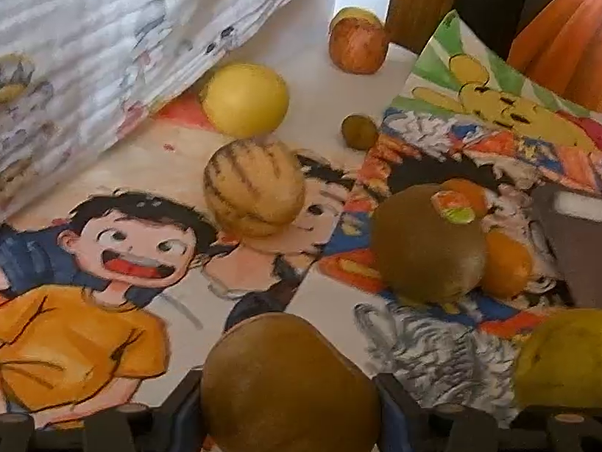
width of the brown kiwi at pixel (x=426, y=231) in scene ... 5 cm
depth order the cloth at pixel (x=62, y=347) vs the pale yellow ball-shaped fruit at pixel (x=246, y=99) - farther ... the pale yellow ball-shaped fruit
the brown kiwi at pixel (x=426, y=231) distance to camera ... 24 cm
